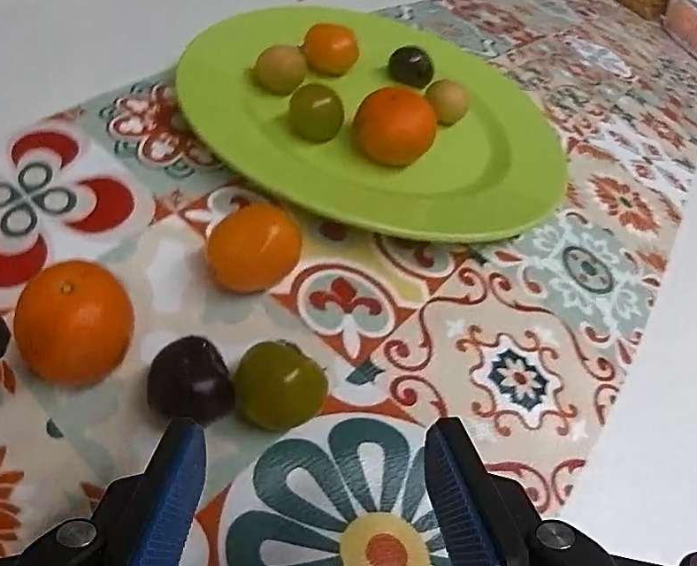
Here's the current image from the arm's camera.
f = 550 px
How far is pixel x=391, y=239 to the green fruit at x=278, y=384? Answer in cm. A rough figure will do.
11
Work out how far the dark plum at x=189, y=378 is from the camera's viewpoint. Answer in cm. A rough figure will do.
15
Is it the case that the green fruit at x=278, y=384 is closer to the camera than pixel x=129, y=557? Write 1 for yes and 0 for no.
0
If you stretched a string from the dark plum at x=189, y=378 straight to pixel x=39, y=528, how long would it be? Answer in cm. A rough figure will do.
7
